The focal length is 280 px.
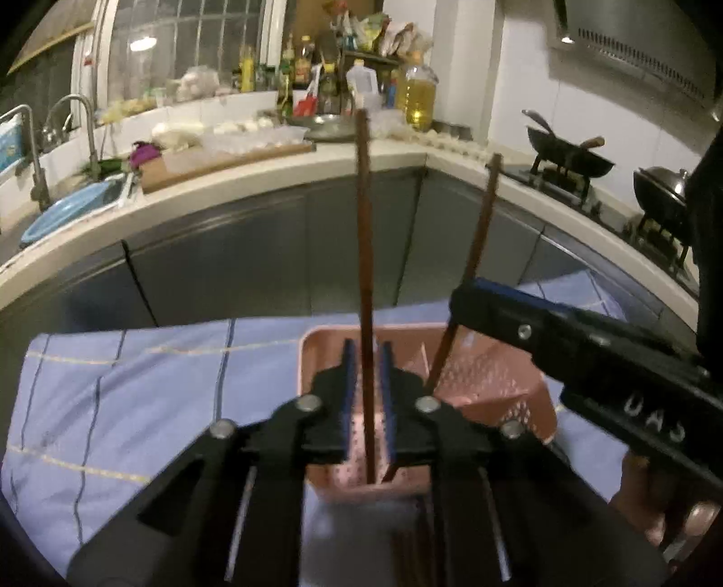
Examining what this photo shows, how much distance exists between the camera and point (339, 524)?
0.514ft

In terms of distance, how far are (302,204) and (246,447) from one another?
522 mm

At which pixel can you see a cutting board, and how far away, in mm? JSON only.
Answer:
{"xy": [217, 162], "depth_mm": 431}

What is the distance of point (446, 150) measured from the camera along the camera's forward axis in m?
0.763

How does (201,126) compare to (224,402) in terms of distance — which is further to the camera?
(201,126)

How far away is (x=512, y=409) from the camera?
174 mm

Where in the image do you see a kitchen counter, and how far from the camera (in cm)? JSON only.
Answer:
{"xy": [316, 158], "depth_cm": 52.5}

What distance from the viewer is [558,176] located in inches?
25.78

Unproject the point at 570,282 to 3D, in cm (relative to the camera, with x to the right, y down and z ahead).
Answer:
(39.9, -0.8, 44.1)

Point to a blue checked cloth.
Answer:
[135,398]

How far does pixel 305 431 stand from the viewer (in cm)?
7.0

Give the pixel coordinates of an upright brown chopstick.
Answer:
(364,225)

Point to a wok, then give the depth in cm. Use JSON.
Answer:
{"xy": [570, 158], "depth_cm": 53.9}

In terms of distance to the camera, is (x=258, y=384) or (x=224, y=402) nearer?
(x=224, y=402)

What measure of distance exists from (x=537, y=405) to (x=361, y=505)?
6.10 inches

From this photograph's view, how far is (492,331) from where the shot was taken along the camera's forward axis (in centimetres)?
10.6

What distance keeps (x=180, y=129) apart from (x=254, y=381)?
2.482 ft

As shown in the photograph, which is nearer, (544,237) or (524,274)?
(544,237)

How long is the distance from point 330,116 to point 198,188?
0.535 m

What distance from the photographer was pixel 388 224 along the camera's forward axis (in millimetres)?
762

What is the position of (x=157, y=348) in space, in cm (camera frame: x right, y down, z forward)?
(-23.8, 7.1, 24.7)

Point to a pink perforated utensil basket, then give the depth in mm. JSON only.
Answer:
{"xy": [492, 379], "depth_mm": 199}

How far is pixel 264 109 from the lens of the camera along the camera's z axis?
78.1cm
